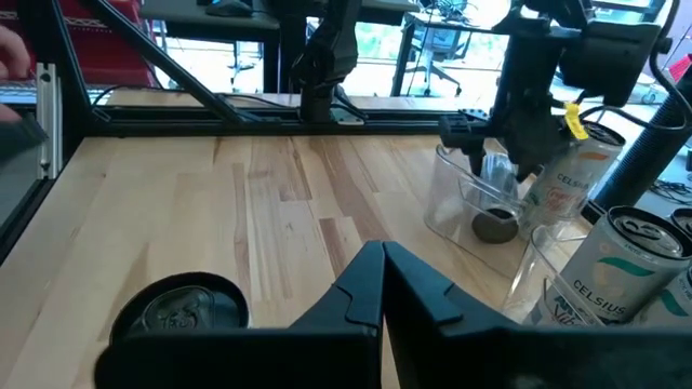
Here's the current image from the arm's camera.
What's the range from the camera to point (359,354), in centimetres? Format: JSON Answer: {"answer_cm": 3.5}
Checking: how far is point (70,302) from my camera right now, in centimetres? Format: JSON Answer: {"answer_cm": 31.3}
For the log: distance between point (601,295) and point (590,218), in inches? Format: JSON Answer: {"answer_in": 13.1}
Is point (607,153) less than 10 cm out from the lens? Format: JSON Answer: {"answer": false}
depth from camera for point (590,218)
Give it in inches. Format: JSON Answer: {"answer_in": 20.8}
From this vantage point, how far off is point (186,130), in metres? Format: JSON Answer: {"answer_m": 0.559}
